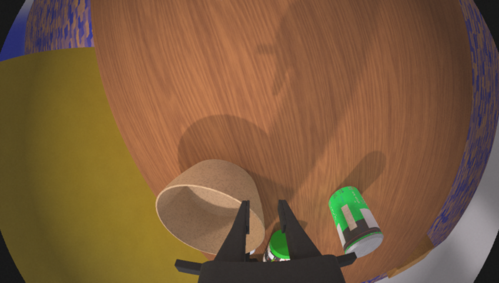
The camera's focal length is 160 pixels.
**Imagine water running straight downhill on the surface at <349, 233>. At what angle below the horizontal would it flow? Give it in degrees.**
90

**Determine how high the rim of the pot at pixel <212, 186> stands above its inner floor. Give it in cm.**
8.4

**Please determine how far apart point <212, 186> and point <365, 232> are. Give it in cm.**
21.8

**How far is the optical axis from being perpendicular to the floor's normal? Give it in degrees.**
66

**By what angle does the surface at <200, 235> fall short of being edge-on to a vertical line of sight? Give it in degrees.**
9

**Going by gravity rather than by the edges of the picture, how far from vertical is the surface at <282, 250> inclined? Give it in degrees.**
0

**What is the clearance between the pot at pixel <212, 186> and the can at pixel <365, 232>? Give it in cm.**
12.3

